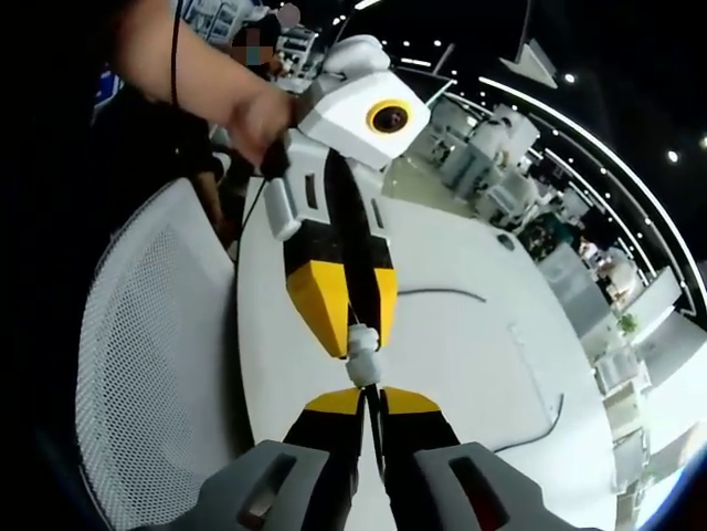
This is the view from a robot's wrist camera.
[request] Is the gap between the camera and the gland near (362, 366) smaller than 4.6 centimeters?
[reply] No.
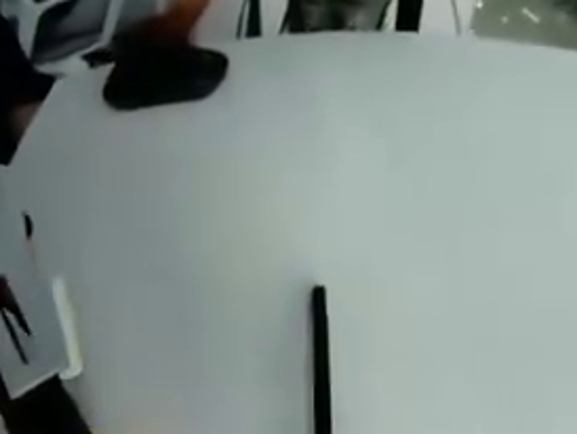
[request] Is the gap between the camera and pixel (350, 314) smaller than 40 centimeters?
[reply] Yes.
